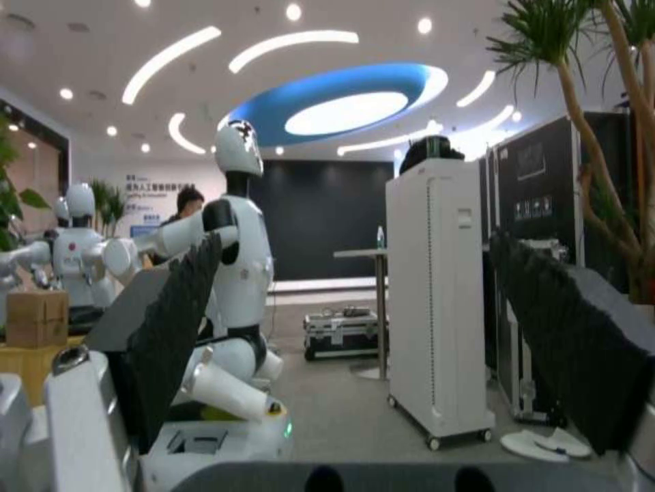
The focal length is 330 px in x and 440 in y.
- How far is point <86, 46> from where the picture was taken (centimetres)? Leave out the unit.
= 445.5
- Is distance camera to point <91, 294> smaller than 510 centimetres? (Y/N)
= Y
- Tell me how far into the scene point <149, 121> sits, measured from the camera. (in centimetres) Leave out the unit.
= 579.7
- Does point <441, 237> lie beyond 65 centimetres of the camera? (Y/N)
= Y
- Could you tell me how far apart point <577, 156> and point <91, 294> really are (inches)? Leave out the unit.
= 130.3
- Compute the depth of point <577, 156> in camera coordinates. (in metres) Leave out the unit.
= 2.089
